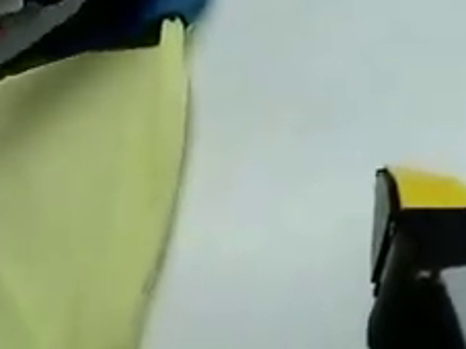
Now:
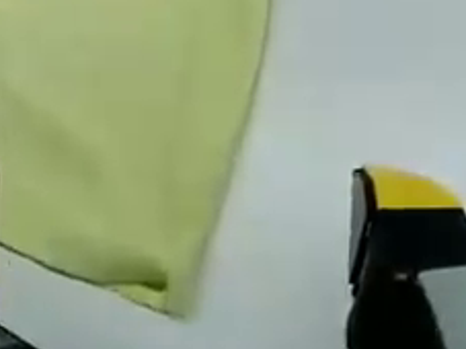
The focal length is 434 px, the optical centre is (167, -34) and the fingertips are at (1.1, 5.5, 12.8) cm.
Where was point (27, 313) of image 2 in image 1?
out of view
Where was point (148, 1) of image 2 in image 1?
[64, 132]
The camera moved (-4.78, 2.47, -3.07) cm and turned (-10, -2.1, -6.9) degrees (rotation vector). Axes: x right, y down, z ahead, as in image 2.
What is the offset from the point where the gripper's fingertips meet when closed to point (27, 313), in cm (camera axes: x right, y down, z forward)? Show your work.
In image 1: out of view, so can't triangulate
Depth ≈ 13.7 cm
Right of the camera ≈ -6.1 cm
Down from the camera ≈ 15.2 cm
Offset = (right, down, depth) − fingertips = (-6.1, 15.2, 13.7) − (1.1, 5.5, 12.8) = (-7.2, 9.7, 0.9) cm
Would closing now pinch that exact spot? no
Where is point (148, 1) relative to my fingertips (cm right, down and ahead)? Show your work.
In image 1: (64, 132)
Lens distortion: too large to triangulate
Depth ≈ 28.6 cm
Right of the camera = (x − centre x) × depth ÷ focal length = (148 − 167) × 28.6 ÷ 434 = -1.3 cm
Down from the camera = (y − centre y) × depth ÷ focal length = (1 − (-34)) × 28.6 ÷ 434 = 2.3 cm
Offset = (right, down, depth) − fingertips = (-1.3, 2.3, 28.6) − (1.1, 5.5, 12.8) = (-2.4, -3.2, 15.8) cm
Would closing now pinch that exact spot? no
